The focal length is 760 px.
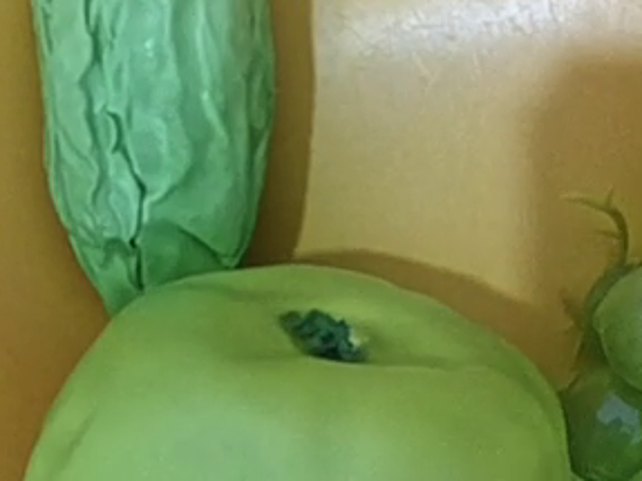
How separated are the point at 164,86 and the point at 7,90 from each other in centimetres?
3.3

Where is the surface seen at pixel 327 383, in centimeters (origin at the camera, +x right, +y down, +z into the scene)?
(0.1, 1.5, 7.9)

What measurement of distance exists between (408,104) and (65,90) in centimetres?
5.9

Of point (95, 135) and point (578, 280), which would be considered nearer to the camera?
point (95, 135)

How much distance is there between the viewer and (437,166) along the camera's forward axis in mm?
133

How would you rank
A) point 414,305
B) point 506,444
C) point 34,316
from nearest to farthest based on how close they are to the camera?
point 506,444 → point 414,305 → point 34,316

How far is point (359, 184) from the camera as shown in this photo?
0.451ft

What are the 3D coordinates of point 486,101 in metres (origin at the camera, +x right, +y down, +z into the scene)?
(0.029, -0.024, 0.129)

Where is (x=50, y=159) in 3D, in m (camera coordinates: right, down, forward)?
(-0.042, -0.013, 0.114)

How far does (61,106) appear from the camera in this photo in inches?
4.23

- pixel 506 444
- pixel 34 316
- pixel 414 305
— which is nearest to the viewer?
pixel 506 444

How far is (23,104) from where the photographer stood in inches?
4.81

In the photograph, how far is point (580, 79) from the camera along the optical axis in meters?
0.12

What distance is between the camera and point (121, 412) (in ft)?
0.26

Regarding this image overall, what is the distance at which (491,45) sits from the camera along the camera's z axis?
0.418ft

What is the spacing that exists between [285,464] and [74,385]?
0.099ft

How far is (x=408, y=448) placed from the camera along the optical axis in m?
0.08

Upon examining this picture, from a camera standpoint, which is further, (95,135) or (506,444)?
(95,135)

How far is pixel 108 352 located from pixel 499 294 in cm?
7.2

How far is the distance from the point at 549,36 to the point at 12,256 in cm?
9.8

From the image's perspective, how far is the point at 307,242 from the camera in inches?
5.57

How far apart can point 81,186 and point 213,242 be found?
0.072 ft

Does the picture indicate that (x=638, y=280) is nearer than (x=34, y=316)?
Yes
